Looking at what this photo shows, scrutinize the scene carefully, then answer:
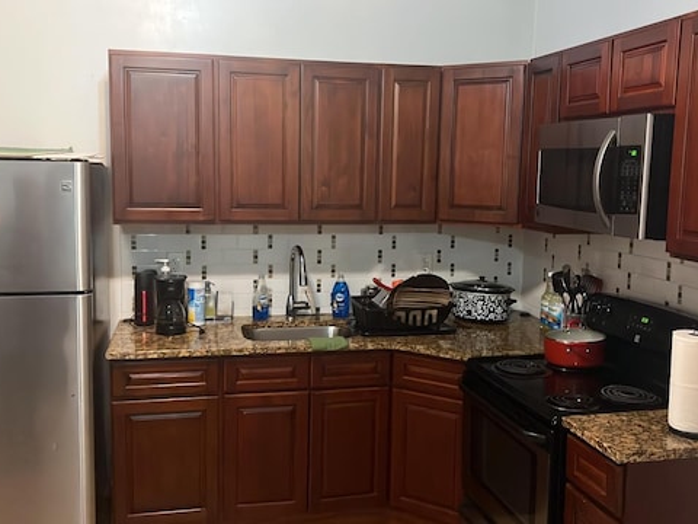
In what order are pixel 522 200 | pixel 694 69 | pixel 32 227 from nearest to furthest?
pixel 694 69, pixel 32 227, pixel 522 200

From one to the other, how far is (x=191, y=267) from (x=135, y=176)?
62cm

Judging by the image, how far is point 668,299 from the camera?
2.88 metres

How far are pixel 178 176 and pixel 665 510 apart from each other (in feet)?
7.57

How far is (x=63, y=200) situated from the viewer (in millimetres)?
2881

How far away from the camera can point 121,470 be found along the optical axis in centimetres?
309

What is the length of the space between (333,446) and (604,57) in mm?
1961

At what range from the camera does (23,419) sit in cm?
294

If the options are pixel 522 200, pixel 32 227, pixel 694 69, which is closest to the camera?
pixel 694 69

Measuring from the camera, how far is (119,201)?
323 cm

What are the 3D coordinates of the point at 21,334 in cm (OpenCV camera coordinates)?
(-129, 28, 289)

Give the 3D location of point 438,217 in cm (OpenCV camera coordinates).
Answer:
(44, -22, 359)

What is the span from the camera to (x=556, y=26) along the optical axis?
3.67m

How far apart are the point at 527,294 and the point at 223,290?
5.40 ft

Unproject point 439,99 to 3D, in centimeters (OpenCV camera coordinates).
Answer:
(43, -77, 350)

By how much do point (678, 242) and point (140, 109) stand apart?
2221 millimetres

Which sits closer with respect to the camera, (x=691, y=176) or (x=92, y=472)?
(x=691, y=176)

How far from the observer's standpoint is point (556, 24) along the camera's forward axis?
144 inches

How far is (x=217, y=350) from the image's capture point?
3.12m

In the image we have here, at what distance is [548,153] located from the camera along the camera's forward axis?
307 centimetres

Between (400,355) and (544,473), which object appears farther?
(400,355)

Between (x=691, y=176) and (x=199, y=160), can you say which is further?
(x=199, y=160)

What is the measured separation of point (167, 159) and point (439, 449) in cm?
176
